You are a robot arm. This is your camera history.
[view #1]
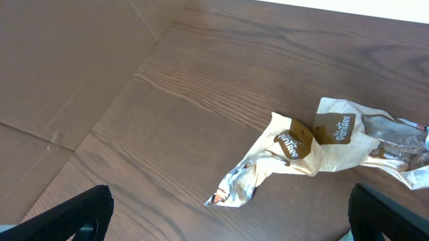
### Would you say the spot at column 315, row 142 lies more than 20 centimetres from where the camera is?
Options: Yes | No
Yes

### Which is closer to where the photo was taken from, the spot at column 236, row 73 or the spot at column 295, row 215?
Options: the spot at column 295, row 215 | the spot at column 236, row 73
the spot at column 295, row 215

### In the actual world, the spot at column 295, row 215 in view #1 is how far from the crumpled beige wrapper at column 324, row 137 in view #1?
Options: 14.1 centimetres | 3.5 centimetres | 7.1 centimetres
14.1 centimetres

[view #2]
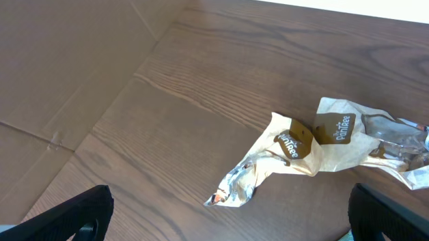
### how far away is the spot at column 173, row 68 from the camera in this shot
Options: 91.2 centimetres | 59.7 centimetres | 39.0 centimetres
59.7 centimetres

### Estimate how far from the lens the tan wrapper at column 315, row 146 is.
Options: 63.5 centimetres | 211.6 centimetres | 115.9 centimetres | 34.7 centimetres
34.7 centimetres

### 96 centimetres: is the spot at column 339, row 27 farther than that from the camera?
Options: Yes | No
No

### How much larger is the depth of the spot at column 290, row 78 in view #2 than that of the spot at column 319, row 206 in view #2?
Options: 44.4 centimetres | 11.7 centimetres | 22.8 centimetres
11.7 centimetres

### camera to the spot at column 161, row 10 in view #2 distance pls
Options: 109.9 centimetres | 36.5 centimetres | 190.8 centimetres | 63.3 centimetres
63.3 centimetres

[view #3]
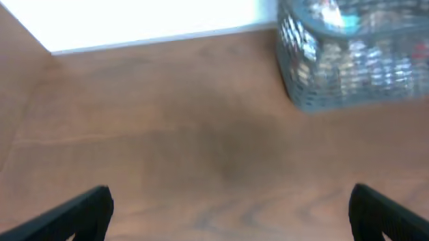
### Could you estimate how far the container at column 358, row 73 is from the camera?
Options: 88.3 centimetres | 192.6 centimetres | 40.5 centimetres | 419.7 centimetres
40.5 centimetres

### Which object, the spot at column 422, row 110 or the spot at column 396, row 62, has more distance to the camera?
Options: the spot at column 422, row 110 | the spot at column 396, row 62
the spot at column 422, row 110

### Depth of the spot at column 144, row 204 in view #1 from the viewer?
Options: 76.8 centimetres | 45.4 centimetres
45.4 centimetres

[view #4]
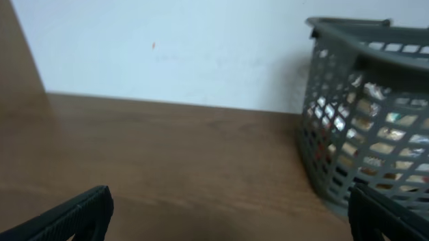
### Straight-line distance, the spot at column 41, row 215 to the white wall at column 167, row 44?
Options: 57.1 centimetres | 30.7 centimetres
57.1 centimetres

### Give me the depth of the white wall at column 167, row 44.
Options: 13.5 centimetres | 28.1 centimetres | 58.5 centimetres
58.5 centimetres

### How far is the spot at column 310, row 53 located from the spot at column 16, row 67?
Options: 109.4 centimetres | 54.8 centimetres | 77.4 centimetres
77.4 centimetres

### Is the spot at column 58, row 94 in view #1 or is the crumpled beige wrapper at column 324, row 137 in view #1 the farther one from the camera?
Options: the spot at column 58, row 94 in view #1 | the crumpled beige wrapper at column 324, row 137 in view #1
the spot at column 58, row 94 in view #1

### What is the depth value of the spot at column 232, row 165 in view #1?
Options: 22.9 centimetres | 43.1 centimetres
43.1 centimetres

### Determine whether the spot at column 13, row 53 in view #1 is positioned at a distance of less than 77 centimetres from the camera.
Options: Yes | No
Yes

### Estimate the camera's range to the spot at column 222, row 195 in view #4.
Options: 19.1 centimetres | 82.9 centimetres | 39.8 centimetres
39.8 centimetres

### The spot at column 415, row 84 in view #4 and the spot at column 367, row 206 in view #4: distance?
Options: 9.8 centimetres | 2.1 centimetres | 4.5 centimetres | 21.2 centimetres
21.2 centimetres

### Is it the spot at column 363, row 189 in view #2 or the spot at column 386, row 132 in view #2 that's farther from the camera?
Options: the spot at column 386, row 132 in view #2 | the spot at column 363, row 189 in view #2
the spot at column 386, row 132 in view #2

